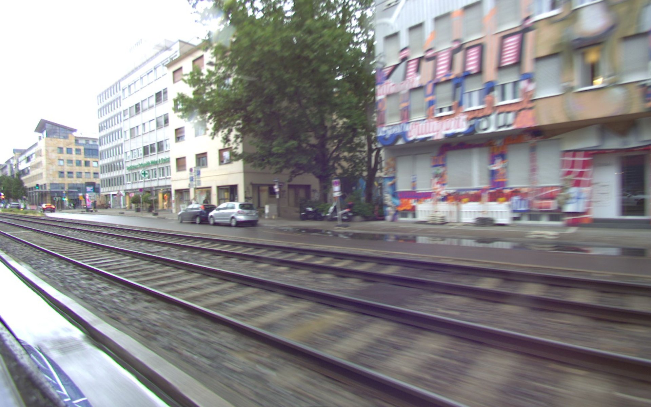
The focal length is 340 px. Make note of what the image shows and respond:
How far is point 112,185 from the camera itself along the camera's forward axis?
259 feet

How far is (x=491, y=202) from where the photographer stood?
16.6m

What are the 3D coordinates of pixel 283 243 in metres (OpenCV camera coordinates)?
(-1.45, 1.57, 13.29)

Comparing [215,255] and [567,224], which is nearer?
[215,255]

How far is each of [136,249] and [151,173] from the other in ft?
128

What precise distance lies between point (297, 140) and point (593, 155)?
1528cm

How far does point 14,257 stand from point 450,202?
17611 millimetres

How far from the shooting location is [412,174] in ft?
63.8

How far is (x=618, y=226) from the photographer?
1350 centimetres

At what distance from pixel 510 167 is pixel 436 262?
11.1 metres

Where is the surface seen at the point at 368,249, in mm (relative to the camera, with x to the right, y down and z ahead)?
(1580, 1500, 11153)

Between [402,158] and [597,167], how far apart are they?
8984mm

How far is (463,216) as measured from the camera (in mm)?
16969

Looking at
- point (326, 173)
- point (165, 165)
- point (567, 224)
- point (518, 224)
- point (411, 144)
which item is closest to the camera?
point (567, 224)

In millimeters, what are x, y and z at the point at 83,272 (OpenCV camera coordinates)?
(-5476, 1578, 7826)

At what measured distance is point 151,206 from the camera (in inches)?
1735

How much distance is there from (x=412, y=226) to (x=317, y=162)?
436 inches

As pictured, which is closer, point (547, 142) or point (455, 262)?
point (455, 262)

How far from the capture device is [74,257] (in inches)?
432

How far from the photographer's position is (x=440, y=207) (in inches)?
698

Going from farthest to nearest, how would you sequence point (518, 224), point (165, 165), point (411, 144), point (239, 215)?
point (165, 165) → point (239, 215) → point (411, 144) → point (518, 224)

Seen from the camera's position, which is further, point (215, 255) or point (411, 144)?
point (411, 144)

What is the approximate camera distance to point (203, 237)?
49.5 ft
